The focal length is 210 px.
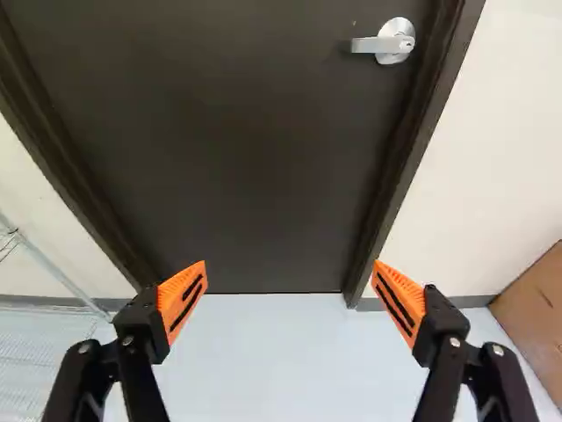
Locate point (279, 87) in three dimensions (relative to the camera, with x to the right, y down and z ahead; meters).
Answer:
(-0.023, -0.326, 0.514)

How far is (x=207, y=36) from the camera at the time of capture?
1.500ft

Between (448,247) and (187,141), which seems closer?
(187,141)

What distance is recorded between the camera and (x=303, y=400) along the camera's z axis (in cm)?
75.0

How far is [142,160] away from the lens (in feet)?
2.114

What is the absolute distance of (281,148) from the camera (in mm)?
609

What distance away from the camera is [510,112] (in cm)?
48.8

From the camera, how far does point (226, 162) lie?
2.093ft

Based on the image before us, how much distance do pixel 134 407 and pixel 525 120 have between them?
0.832m

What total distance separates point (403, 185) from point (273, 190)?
39.0 centimetres

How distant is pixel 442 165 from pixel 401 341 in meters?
0.766

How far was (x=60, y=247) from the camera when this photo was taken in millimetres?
762

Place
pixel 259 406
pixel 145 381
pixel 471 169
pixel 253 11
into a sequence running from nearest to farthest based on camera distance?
pixel 145 381 < pixel 253 11 < pixel 471 169 < pixel 259 406

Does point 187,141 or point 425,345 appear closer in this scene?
point 425,345

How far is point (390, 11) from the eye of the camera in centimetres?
42.0

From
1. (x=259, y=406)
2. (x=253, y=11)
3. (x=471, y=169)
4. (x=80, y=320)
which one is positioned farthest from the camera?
(x=80, y=320)

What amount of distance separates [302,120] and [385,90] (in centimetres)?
21.6

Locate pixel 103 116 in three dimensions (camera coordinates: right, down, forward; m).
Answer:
(-0.512, -0.284, 0.565)

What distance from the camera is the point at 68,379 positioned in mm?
84

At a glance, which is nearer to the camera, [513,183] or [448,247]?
[513,183]

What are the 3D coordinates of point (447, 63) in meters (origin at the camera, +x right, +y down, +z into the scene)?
(0.316, -0.310, 0.406)

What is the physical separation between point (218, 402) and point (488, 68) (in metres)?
1.243

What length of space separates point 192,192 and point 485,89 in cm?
83.5
